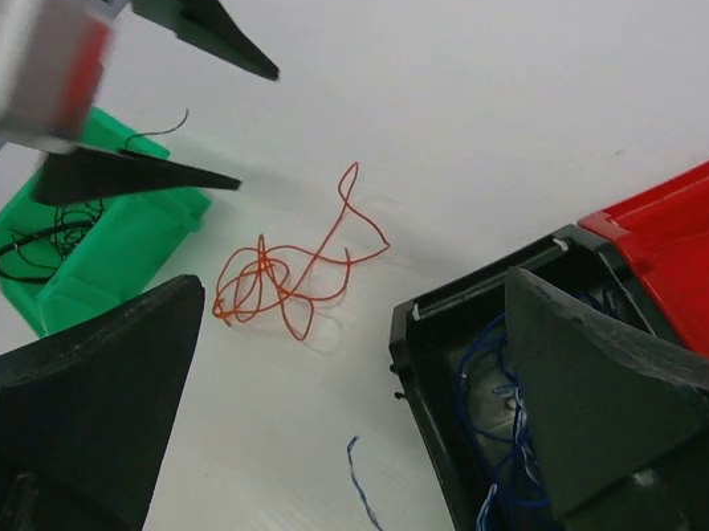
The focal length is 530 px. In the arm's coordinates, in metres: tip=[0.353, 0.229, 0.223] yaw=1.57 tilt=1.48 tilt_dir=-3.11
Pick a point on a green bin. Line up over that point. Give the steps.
Green bin: at (142, 227)
Going straight down, the gripper lands at: (470, 419)
Error right in the picture ≈ -0.237 m
Error up in the picture ≈ 0.160 m
Picture right, in the arm's axes = (cos(yaw), sin(yaw)) = (cos(1.57), sin(1.57)) = (0.001, 1.000)
Picture up, in the arm's axes = (-sin(yaw), cos(yaw)) = (-1.000, 0.001)
Move = error right × picture right + error up × picture up = -0.237 × (0.001, 1.000) + 0.160 × (-1.000, 0.001) = (-0.160, -0.237) m
Goal = tip + move = (0.353, 0.229) + (-0.160, -0.237) = (0.193, -0.008) m
Length of the move = √((-0.160)² + (-0.237)²) = 0.286 m
Lined up before moving (within 0.02 m)? 0.286 ≥ 0.02, so no
